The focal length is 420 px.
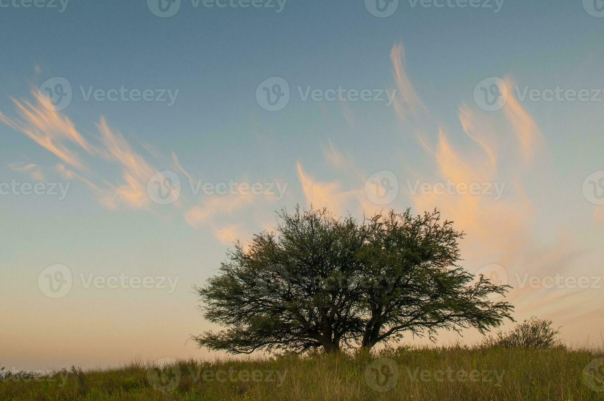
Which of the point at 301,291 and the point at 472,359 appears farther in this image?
the point at 301,291

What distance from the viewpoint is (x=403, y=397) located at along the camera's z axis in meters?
8.88

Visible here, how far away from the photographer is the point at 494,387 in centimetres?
927

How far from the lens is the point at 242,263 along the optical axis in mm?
25172

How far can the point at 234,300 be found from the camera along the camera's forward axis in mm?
24688

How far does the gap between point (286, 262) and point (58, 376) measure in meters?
12.0

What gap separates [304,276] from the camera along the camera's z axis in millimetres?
23719

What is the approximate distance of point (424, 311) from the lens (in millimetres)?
22766

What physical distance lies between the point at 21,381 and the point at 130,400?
21.6ft

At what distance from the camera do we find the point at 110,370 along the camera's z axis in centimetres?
1642

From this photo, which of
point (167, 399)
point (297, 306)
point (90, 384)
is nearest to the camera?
point (167, 399)

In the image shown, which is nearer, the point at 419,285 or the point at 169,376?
the point at 169,376

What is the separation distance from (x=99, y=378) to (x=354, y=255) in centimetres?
1348

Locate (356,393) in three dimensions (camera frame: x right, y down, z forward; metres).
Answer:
(1.22, 4.35, 9.42)

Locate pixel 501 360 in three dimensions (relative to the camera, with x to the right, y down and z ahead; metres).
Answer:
(6.03, 4.84, 12.69)

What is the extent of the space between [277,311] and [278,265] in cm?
254

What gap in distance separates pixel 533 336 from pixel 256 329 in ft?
50.4

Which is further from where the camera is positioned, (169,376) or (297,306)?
(297,306)

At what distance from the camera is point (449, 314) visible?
2327 centimetres

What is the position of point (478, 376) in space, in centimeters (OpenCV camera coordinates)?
(437, 436, 1038)

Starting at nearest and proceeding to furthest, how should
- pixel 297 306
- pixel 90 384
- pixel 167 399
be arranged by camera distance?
pixel 167 399 < pixel 90 384 < pixel 297 306

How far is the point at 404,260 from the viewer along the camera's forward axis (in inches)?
902

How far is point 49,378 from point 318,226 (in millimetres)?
15052
